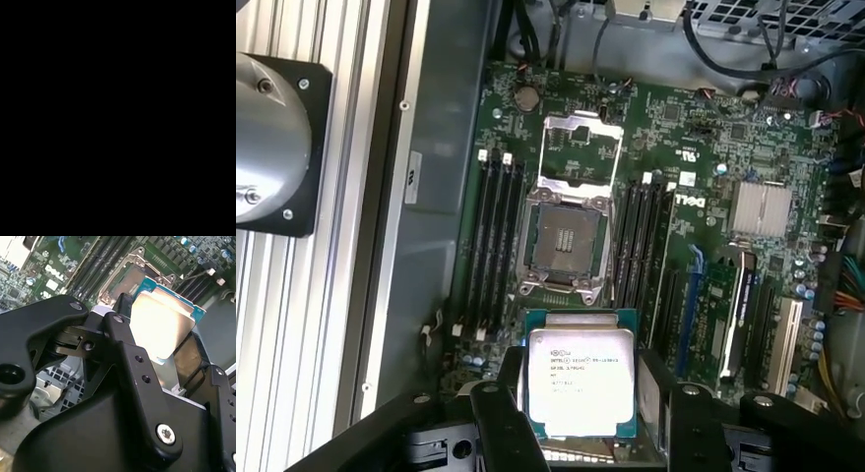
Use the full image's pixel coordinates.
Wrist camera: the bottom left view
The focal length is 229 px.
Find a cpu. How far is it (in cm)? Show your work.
Location: (160, 324)
Opposite edges: (132, 306), (185, 339)
Size in the image = √((185 - 132)² + (339 - 306)²) = 62 px
Real size ≈ 4.1 cm
Depth = focal length × real size / size in the image = 229 × 4.1 / 62 = 15.1 cm
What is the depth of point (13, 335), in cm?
7.0
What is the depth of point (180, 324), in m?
0.14
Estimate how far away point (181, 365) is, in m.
0.14
